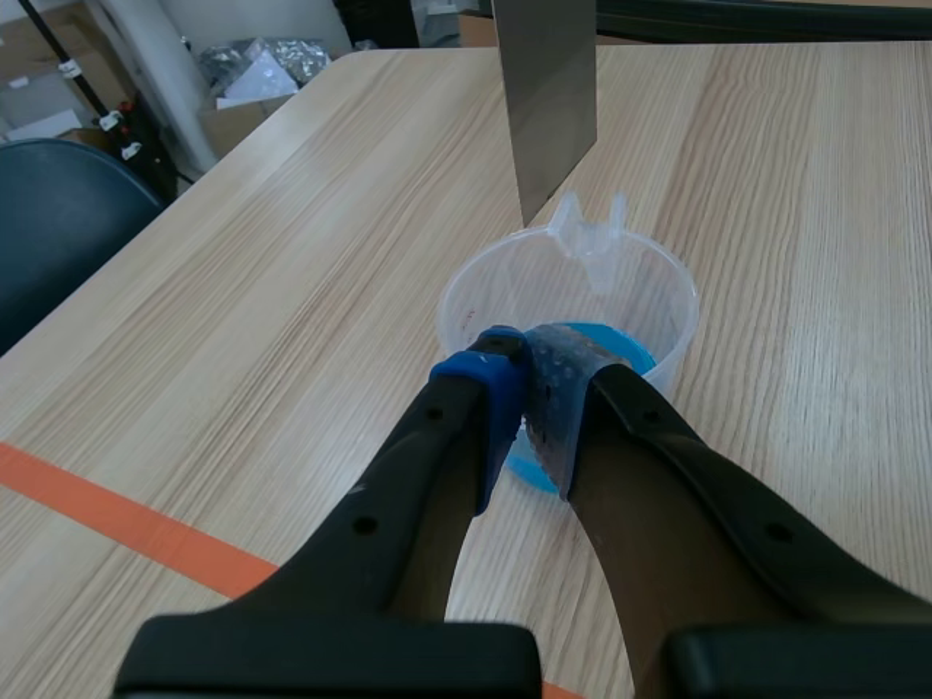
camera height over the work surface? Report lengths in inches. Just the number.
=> 9.3
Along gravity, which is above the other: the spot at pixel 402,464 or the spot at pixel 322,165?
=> spot at pixel 402,464
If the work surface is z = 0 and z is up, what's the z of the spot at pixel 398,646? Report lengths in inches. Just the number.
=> 7.3
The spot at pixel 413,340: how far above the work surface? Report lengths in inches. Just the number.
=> 0.0
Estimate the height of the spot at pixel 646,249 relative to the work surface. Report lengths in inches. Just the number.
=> 3.4
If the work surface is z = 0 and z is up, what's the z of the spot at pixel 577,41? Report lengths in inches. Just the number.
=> 6.6
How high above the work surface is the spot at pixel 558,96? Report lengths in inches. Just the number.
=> 6.2
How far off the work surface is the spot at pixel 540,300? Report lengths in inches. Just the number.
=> 2.1
